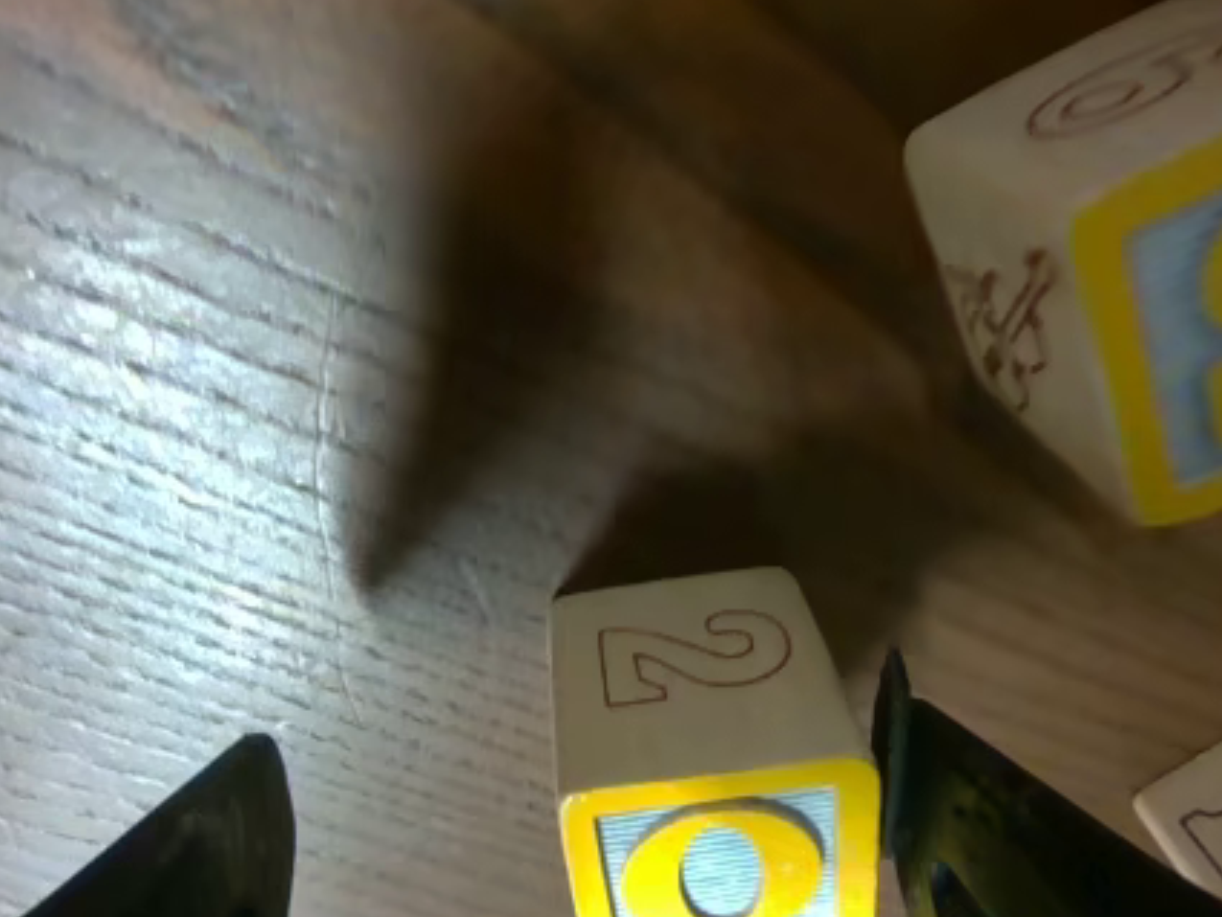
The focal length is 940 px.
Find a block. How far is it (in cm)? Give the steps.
Pixel: (720, 800)
Edge pixels: (559, 793), (867, 754)
Span in the image = sqrt((867 - 559)^2 + (793 - 754)^2) = 310 px
Actual span ≈ 2.9 cm
Distance = focal length * actual span / span in the image = 940 * 2.9 / 310 = 8.8 cm
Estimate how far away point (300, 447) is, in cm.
9.9
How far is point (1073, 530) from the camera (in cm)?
10.8
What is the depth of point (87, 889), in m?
0.07
